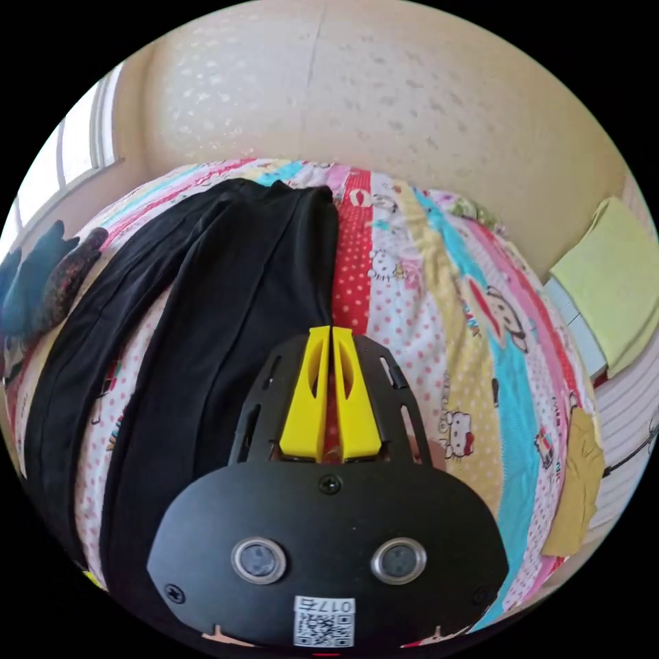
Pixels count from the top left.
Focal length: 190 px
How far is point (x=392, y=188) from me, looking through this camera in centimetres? ~75.4 centimeters
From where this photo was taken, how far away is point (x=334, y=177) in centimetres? ~73.0 centimeters
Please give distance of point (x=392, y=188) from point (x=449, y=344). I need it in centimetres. ~90.0 centimeters
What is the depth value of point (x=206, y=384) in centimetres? ~16.5 centimeters
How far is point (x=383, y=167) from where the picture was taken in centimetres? ~87.8 centimeters
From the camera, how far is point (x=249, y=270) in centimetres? ~26.1 centimeters
